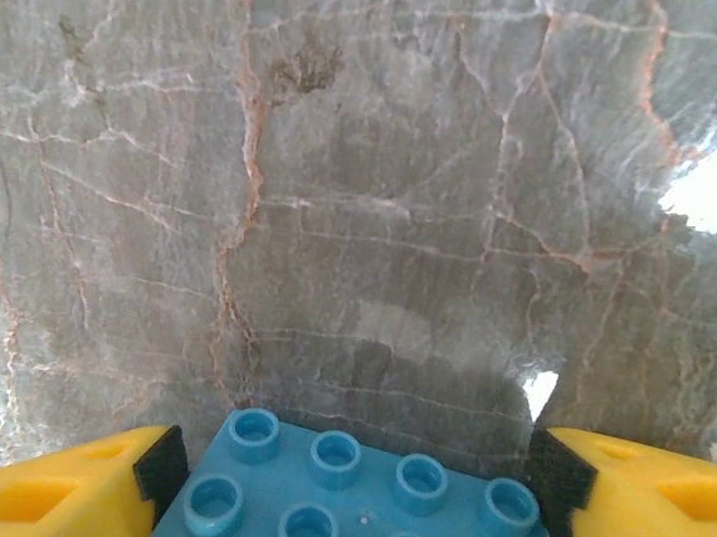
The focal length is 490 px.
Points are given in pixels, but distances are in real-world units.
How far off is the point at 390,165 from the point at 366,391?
43 millimetres

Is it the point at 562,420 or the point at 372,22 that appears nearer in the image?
the point at 372,22

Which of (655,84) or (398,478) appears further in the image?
(398,478)

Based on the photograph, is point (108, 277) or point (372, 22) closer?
point (372, 22)

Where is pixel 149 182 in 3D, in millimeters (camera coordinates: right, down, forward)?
(-36, -15, 84)

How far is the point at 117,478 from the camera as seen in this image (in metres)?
0.070

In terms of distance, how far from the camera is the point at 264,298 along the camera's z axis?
8.9 centimetres

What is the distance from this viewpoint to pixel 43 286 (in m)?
0.101

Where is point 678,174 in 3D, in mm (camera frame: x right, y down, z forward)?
(43, -13, 65)

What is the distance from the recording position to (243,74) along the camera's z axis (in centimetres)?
7.2

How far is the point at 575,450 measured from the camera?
0.257ft

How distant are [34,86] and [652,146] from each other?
0.314ft

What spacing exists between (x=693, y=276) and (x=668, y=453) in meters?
0.029

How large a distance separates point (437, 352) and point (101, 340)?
0.231 feet

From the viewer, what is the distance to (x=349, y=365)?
9.1 cm

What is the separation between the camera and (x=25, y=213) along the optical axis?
0.307 ft

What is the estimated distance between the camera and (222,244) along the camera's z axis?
8.6 cm
